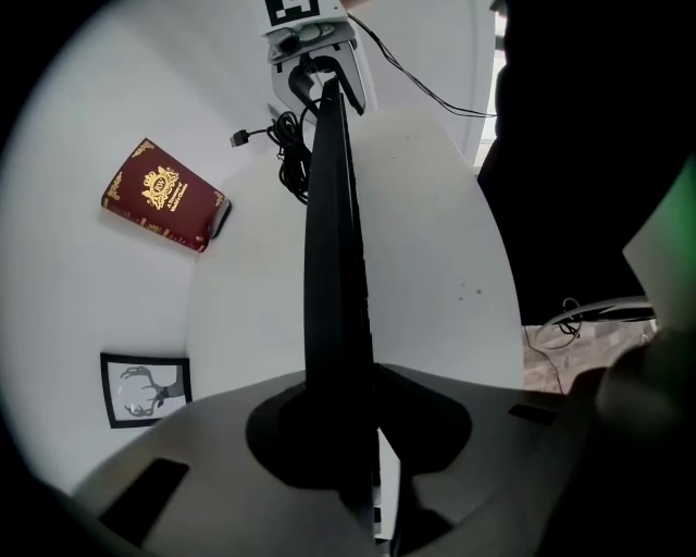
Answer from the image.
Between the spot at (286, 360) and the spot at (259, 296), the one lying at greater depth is the spot at (259, 296).
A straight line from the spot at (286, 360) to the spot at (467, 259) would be two hundred forty-six millimetres long.
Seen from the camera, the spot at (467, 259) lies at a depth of one hundred fifty-three millimetres.
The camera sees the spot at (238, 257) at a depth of two hundred seventy-seven millimetres.
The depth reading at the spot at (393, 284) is one hundred seventy-three millimetres.
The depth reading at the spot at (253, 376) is two hundred five millimetres.
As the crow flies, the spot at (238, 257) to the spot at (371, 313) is two hundred sixty-eight millimetres.
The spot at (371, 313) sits one hundred seventy-three millimetres from the camera.
